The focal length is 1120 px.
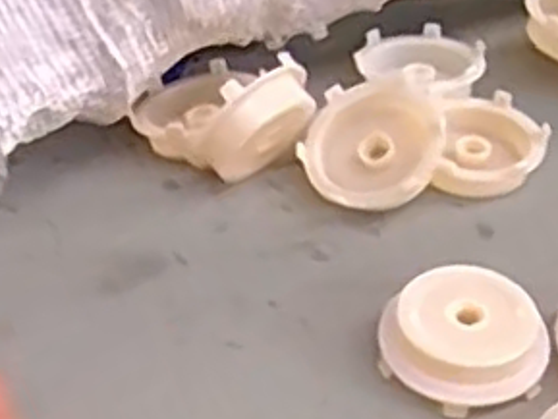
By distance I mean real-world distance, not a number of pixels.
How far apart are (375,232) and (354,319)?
0.05 metres

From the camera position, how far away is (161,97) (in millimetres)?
495

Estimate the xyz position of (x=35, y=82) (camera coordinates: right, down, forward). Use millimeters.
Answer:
(-89, -47, 415)

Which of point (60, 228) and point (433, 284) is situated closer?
point (433, 284)

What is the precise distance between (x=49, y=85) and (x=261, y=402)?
0.470ft

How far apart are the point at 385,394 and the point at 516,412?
0.04 metres

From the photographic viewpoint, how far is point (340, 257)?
0.44 metres

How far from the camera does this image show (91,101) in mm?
435

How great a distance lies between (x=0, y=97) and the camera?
406mm

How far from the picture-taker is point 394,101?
1.517ft

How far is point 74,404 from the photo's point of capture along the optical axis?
377 mm

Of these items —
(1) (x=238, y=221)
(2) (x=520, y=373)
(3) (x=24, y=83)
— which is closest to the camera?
(2) (x=520, y=373)

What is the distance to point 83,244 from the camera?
1.425 ft

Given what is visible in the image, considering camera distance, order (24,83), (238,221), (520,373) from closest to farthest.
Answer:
(520,373) → (24,83) → (238,221)

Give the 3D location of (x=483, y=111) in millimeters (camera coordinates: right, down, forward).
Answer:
(90, -43, 487)

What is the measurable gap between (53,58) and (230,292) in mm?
110

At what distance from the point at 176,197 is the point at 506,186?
0.14 m

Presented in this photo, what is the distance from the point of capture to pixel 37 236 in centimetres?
43.6

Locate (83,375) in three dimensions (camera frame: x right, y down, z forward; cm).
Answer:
(-6.7, 5.7, 38.8)

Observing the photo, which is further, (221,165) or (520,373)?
(221,165)

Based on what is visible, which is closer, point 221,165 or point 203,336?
point 203,336

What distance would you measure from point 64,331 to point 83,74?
0.322ft

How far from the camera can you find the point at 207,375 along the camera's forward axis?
0.39 metres
